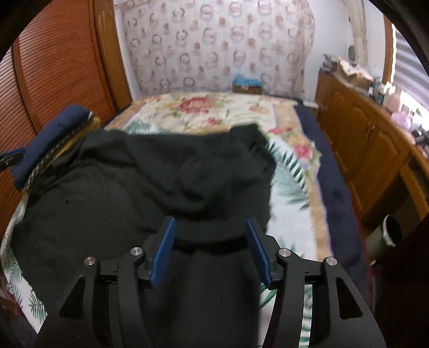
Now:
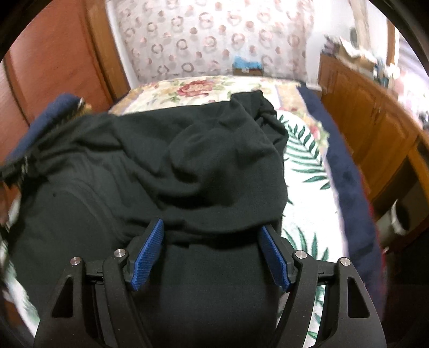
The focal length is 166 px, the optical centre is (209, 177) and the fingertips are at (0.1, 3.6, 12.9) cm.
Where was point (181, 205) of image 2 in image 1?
[188, 218]
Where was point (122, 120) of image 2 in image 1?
[135, 141]
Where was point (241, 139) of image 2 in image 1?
[237, 168]
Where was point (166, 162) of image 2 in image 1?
[176, 184]
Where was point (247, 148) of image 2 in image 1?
[242, 176]
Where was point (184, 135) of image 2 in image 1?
[191, 162]
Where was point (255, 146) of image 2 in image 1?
[248, 174]
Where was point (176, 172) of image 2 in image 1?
[185, 193]
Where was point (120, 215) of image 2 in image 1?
[134, 225]
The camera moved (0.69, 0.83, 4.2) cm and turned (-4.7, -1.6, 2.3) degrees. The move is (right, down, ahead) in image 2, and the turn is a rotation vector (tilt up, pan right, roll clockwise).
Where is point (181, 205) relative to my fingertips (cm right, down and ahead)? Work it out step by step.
In image 1: (188, 218)
Lens distortion: small
Corrected for the turn = (188, 218) rotated by (4.7, 1.6, -2.3) degrees = (194, 204)
Parallax in x = 194 - 181 = 13 px
Pixels from centre = 194 - 209 = -15 px
Depth = (focal length · move right - pixels from centre · move ahead) / parallax = (166 · 0.69 - (-15) · 4.2) / 13 = (114.54 - (-63)) / 13 = 177.54 / 13 = 13.7 cm
Right of the camera = (x - centre x) · depth / focal length = (181 - 209) · 13.7 / 166 = -2.3 cm
Down from the camera = (y - centre y) · depth / focal length = (205 - 177) · 13.7 / 166 = 2.3 cm
From the fingertips = (right, down, depth) - fingertips = (-2.3, 2.3, 13.7) - (0.1, 3.6, 12.9) = (-2.4, -1.3, 0.8) cm
Between the fingers? maybe
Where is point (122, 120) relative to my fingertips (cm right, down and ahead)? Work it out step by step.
In image 1: (135, 141)
Lens distortion: too large to triangulate
Depth by eye ≈ 21.6 cm
Right of the camera ≈ -13.2 cm
Down from the camera ≈ -8.8 cm
From the fingertips = (right, down, depth) - fingertips = (-13.2, -8.8, 21.6) - (0.1, 3.6, 12.9) = (-13.3, -12.4, 8.7) cm
Between the fingers? no
